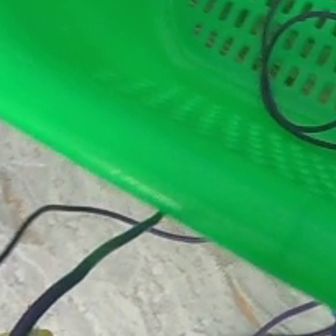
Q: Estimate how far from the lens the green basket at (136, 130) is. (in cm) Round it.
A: 13cm
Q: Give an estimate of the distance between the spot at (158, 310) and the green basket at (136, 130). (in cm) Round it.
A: 12cm
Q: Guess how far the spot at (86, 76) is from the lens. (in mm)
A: 144mm
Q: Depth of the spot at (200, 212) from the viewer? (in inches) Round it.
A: 5in
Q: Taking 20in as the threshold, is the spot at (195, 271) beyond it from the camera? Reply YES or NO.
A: NO
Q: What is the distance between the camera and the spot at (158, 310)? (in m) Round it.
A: 0.23m
